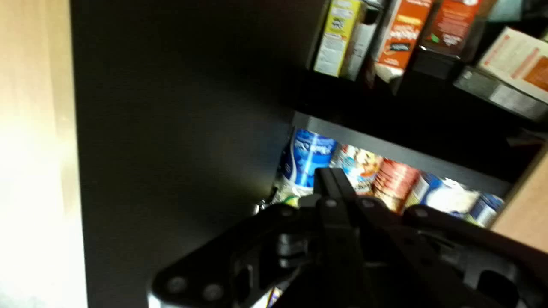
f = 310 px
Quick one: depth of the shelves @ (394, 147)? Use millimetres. About 428 mm from the camera.
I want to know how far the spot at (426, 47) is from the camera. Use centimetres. Looks like 53.8 cm.
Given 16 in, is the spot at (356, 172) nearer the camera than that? no
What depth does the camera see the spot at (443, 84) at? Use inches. Maybe 21.7 in.
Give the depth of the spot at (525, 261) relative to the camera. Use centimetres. That's 9.3 cm.
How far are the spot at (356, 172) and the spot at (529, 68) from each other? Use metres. Estimated: 0.306 m.
